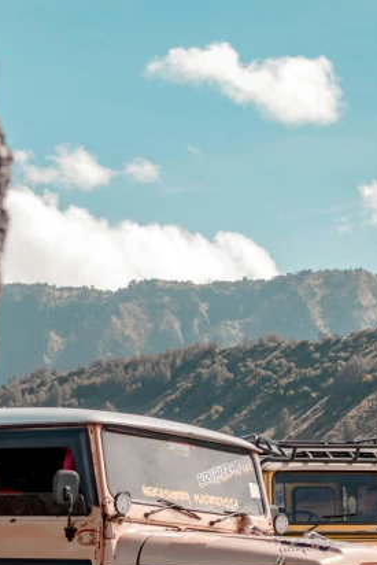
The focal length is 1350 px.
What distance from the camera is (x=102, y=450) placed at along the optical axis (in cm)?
813

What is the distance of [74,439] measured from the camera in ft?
26.9

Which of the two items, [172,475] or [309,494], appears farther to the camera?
[309,494]

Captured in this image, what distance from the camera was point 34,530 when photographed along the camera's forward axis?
8.11m

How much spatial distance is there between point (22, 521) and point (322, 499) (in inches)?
178

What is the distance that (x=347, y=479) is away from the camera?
12.1m

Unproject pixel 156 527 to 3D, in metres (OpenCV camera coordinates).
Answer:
(-0.19, 1.49, 8.16)

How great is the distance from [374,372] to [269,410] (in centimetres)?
673

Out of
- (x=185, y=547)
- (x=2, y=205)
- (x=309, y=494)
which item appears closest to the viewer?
(x=2, y=205)

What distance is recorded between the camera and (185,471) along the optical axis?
341 inches

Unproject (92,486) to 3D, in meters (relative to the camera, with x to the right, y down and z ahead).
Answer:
(-0.57, 1.21, 8.02)

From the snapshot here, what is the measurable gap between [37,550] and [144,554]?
28.9 inches

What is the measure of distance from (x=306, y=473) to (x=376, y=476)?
658mm

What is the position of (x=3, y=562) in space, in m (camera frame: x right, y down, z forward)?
(-1.13, 1.70, 8.15)

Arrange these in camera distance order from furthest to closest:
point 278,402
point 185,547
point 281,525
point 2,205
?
point 278,402 > point 281,525 > point 185,547 > point 2,205

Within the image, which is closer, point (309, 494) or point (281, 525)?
point (281, 525)

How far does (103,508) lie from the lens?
7932mm

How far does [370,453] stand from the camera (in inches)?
485

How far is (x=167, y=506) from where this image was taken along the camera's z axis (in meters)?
8.34

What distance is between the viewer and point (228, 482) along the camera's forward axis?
9.01 meters

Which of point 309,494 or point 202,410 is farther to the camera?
point 202,410

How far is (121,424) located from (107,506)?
58 cm

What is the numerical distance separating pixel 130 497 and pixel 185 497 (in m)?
0.62
